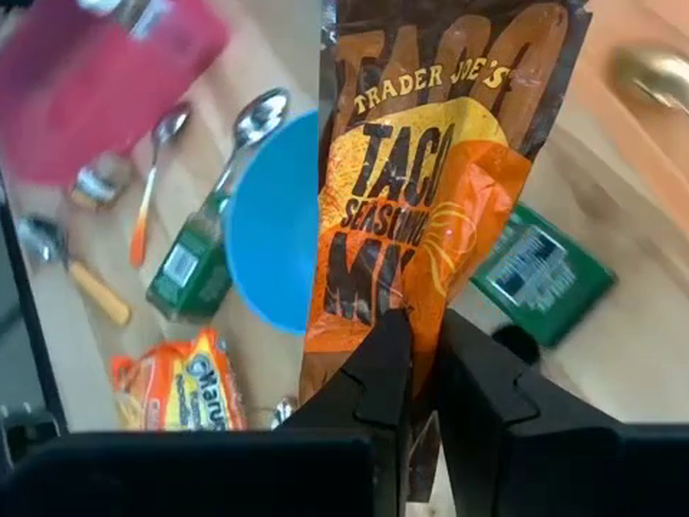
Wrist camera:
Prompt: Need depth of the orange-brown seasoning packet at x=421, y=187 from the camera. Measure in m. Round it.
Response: 0.11 m or so.

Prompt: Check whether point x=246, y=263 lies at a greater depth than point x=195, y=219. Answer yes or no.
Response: no

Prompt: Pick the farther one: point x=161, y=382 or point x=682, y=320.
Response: Point x=161, y=382 is further.

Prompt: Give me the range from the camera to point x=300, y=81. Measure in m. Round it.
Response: It's 0.42 m away.

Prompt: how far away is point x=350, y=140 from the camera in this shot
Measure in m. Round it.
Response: Maybe 0.12 m.

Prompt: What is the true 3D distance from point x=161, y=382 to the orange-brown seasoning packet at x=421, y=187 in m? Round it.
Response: 0.33 m

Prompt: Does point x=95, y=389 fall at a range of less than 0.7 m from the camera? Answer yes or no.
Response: yes

